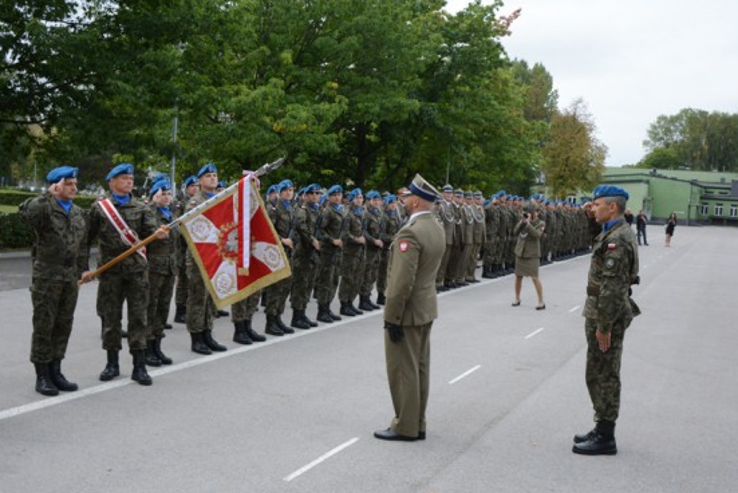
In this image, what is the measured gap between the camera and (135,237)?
7868 mm

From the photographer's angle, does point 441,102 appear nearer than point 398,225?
No

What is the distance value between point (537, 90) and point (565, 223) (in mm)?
52398

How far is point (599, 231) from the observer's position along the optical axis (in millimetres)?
7334

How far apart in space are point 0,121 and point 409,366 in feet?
59.4

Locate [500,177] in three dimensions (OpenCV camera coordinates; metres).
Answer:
(6.68, -3.51, 38.72)

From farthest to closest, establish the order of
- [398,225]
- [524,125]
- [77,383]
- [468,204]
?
[524,125] → [468,204] → [398,225] → [77,383]

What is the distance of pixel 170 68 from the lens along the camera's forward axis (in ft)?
66.9

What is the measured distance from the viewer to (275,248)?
8677 millimetres

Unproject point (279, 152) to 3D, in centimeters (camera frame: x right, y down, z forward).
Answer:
(-259, -273, 2204)

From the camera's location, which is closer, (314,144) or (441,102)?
(314,144)

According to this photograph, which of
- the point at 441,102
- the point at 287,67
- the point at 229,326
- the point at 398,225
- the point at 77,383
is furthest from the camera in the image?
the point at 441,102

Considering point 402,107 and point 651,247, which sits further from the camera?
point 651,247

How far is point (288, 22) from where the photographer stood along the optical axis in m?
23.1

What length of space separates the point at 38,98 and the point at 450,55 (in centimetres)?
1653

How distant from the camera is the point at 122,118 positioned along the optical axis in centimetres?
2083

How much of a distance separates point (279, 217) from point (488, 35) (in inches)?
864

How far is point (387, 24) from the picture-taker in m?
24.8

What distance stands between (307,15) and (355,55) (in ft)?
8.06

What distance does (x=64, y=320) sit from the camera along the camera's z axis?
7338 mm

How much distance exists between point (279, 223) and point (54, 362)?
4.90 meters

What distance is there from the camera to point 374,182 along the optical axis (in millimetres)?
35487

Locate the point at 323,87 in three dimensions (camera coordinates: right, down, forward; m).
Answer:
(-1.44, -5.03, 24.17)
